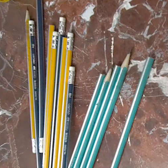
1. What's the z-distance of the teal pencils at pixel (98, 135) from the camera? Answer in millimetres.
250 mm or so.
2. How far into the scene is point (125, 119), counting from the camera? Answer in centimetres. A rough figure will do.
Point (125, 119) sits about 23 cm away.
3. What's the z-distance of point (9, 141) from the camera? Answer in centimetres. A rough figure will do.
About 37 cm from the camera.
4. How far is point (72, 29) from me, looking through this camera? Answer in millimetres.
Close to 285 mm.
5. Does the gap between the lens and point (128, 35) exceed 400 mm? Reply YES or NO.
NO
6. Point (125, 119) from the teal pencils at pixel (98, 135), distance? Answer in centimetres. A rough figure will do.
Around 4 cm.
